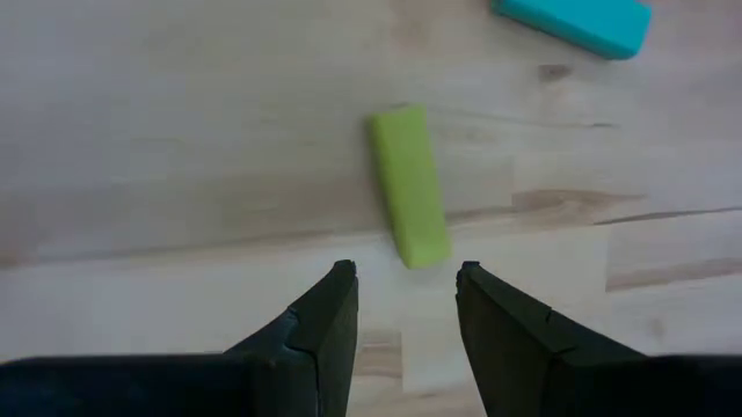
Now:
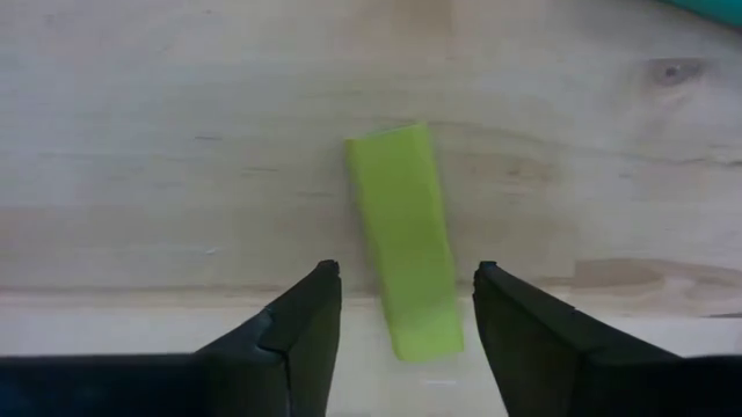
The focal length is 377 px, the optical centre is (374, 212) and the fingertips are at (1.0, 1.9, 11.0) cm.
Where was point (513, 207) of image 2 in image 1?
[471, 159]
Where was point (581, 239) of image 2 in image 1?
[514, 178]
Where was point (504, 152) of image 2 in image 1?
[463, 122]
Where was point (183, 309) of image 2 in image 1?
[247, 259]
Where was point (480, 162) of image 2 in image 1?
[449, 130]
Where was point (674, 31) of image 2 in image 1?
[549, 49]
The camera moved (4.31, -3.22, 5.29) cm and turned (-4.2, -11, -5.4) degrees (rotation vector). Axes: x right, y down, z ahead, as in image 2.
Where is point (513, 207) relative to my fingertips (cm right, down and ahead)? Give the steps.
In image 1: (471, 159)
Lens distortion: small
With the camera's turn undone = (471, 159) rotated by (4.2, 11, 5.4) degrees = (562, 139)
Disparity in y = 139 - 207 = -68 px
Pixels from centre = 139 - 212 = -73 px
Depth = (focal length * move down - pixels from centre * move ahead) / disparity = (377 * (-3.22) - (-73) * 5.29) / (-68) = (-1213.94 - (-386.17)) / (-68) = -827.77 / (-68) = 12.2 cm
Right of the camera = (x - centre x) * depth / focal length = (513 - 374) * 12.2 / 377 = 4.5 cm
Down from the camera = (y - centre y) * depth / focal length = (207 - 212) * 12.2 / 377 = -0.2 cm
Offset = (right, down, depth) - fingertips = (4.5, -0.2, 12.2) - (1.0, 1.9, 11.0) = (3.5, -2.1, 1.2) cm
Is that point where the fingertips would close? no
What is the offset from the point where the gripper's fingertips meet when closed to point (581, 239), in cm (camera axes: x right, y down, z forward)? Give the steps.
In image 1: (514, 178)
Lens distortion: small
With the camera's turn undone = (514, 178) rotated by (4.2, 11, 5.4) degrees = (610, 164)
Disparity in y = 164 - 239 = -75 px
Pixels from centre = 164 - 212 = -48 px
Depth = (focal length * move down - pixels from centre * move ahead) / disparity = (377 * (-3.22) - (-48) * 5.29) / (-75) = (-1213.94 - (-253.92)) / (-75) = -960.02 / (-75) = 12.8 cm
Right of the camera = (x - centre x) * depth / focal length = (581 - 374) * 12.8 / 377 = 7.0 cm
Down from the camera = (y - centre y) * depth / focal length = (239 - 212) * 12.8 / 377 = 0.9 cm
Offset = (right, down, depth) - fingertips = (7.0, 0.9, 12.8) - (1.0, 1.9, 11.0) = (6.0, -1.0, 1.8) cm
Is that point where the fingertips would close? no
